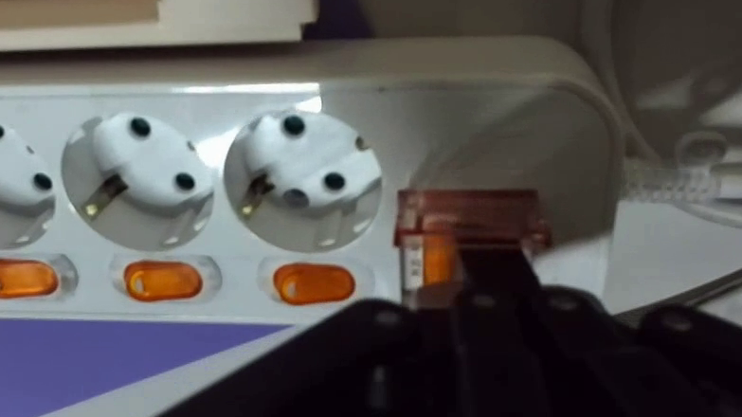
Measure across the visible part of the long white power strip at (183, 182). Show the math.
True span ≈ 7.5 cm
Endpoints: (178, 54), (189, 319)
Span in pixels = √((189 - 178)² + (319 - 54)²) = 265 px
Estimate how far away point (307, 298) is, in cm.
18.9
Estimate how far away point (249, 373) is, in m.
0.104
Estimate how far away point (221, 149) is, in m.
0.169
